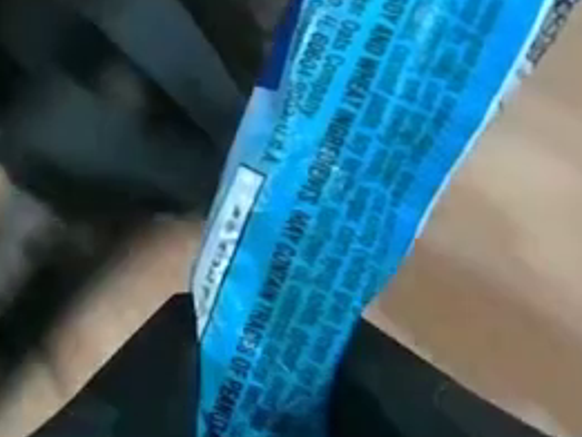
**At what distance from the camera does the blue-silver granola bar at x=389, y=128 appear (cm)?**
8.2

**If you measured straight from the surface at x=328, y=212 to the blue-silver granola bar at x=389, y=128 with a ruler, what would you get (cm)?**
1.1

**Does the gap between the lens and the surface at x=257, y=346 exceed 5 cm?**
yes

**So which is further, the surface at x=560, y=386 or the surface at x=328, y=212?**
surface at x=560, y=386

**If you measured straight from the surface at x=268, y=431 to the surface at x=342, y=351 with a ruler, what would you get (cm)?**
1.4

